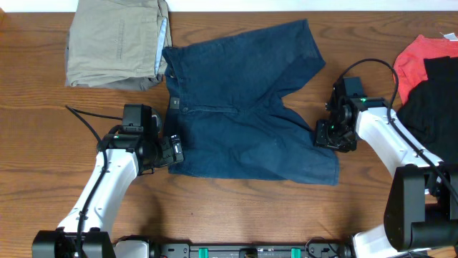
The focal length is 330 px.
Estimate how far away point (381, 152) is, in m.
0.552
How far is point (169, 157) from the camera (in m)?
0.767
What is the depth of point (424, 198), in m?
0.442
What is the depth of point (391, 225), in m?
0.482
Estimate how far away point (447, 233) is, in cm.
44.6
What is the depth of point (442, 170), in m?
0.464
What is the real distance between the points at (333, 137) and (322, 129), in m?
0.043
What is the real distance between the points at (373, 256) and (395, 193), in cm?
20.8
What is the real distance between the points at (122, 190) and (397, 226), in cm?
42.5
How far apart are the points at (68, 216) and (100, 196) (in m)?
0.050
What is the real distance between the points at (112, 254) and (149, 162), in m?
0.291
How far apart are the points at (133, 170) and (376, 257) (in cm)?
47.2
